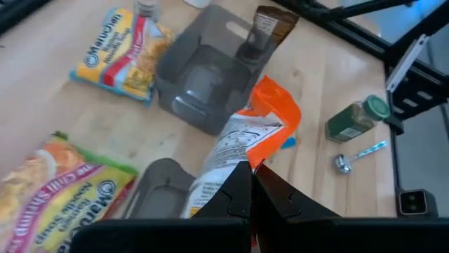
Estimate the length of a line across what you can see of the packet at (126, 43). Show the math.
Actual size: about 12.6 cm
Opposite edges: (109, 90), (137, 15)
Size in the image = sqrt((137 - 109)^2 + (90 - 15)^2) = 80 px
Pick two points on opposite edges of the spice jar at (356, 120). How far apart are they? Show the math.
Actual size: about 5.3 cm
Opposite edges: (348, 106), (363, 132)
Size in the image = sqrt((363 - 348)^2 + (132 - 106)^2) = 30 px
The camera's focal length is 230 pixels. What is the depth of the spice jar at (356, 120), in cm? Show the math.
Depth = focal length * actual size / size in the image = 230 * 5.3 / 30 = 40.6 cm
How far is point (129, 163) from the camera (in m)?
0.312
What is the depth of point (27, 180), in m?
0.232
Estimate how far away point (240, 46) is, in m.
0.439
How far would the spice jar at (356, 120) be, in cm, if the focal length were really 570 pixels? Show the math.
Depth = focal length * actual size / size in the image = 570 * 5.3 / 30 = 100.7 cm
